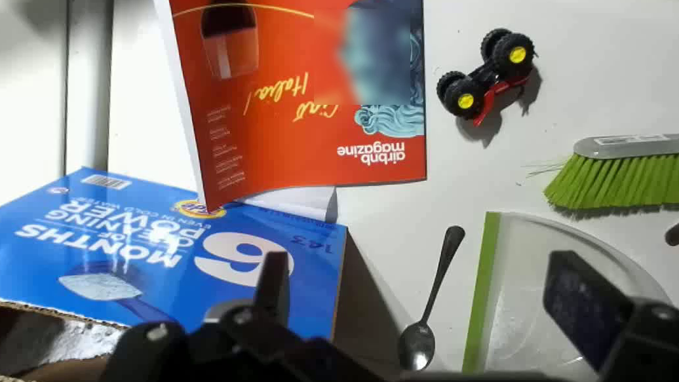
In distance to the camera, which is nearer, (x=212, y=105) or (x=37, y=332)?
(x=212, y=105)

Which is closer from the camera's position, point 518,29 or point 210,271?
point 210,271

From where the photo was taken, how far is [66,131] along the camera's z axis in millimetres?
501

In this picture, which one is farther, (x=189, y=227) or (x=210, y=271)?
(x=189, y=227)

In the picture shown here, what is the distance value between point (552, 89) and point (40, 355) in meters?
0.538

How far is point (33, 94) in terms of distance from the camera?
484mm

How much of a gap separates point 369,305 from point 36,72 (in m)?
0.421

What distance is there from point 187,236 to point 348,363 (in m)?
0.340

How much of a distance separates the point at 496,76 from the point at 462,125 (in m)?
0.065

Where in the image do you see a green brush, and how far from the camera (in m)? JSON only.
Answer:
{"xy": [630, 181], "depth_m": 0.438}

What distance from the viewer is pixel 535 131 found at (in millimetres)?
464

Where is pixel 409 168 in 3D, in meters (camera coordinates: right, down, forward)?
(0.069, -0.022, 0.476)

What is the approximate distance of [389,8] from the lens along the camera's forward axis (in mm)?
432

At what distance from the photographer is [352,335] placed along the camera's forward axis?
0.554m

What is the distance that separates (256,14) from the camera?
16.83 inches

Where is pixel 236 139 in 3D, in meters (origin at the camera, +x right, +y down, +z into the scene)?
(-0.097, -0.048, 0.451)

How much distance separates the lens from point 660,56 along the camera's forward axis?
434mm

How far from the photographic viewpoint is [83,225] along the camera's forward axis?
1.280ft
